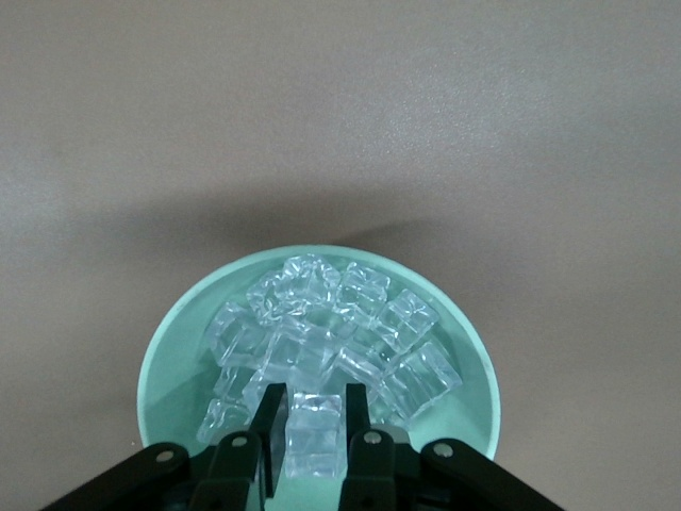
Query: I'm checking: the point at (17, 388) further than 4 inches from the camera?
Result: Yep.
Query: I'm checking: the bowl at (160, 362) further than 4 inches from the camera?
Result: Yep.
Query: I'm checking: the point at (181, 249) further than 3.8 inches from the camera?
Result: Yep.
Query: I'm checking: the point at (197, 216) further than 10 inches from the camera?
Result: Nope.
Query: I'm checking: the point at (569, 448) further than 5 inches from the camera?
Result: Yep.
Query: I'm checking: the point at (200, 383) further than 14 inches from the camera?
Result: Nope.
